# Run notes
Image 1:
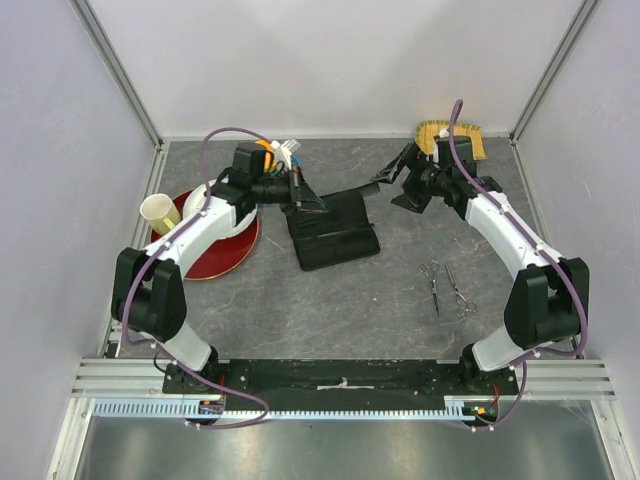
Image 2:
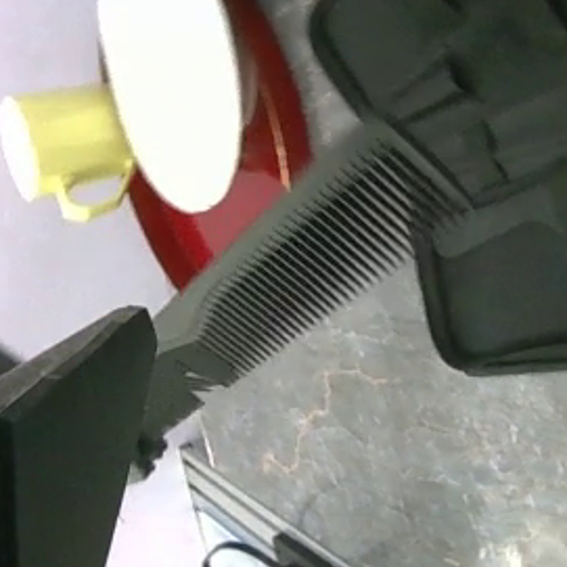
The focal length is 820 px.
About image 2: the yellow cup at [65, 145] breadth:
9.3 cm
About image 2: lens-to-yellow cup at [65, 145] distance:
63.1 cm
